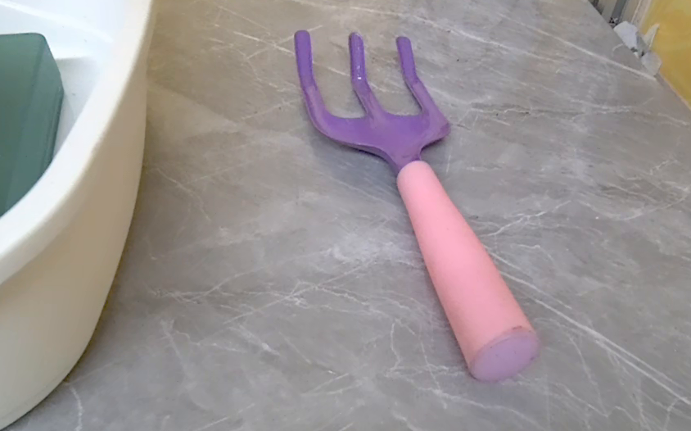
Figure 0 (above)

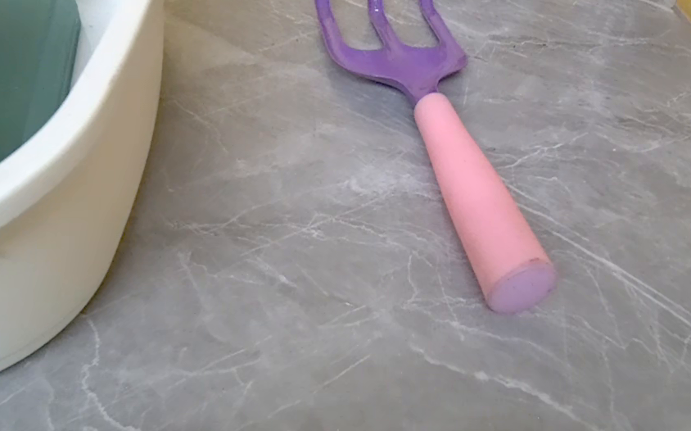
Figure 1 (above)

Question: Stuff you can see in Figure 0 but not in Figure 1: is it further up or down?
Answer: up

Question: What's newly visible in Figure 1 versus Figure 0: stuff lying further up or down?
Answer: down

